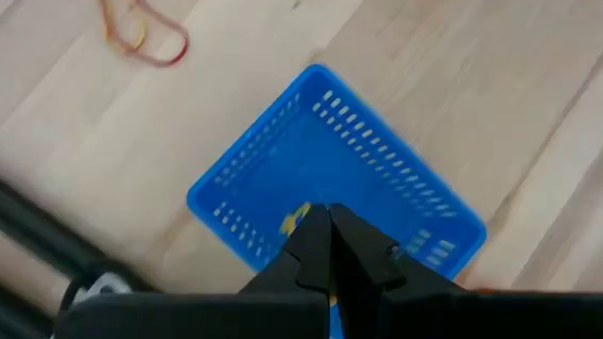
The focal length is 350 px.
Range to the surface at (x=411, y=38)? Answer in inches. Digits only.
10.7
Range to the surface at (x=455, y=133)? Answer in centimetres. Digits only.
27.7
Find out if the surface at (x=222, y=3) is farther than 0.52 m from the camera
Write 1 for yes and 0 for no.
0
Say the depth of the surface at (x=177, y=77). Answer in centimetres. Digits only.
24.3
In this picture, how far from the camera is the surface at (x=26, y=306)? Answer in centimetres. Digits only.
21.6
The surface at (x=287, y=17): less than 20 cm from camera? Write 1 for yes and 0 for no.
0
